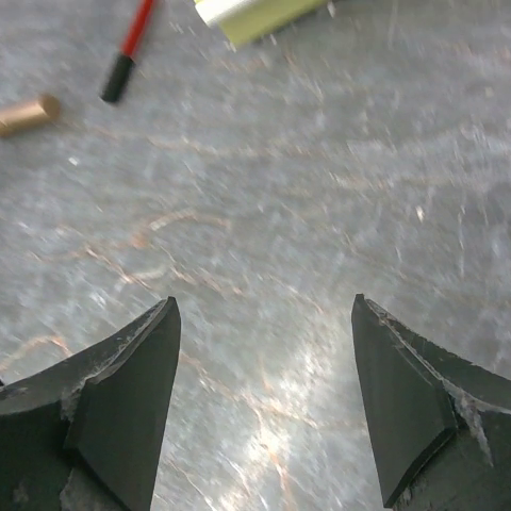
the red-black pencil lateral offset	Left by 11.2 centimetres.
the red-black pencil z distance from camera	35.6 centimetres.
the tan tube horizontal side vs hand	Left.
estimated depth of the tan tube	37.7 centimetres.
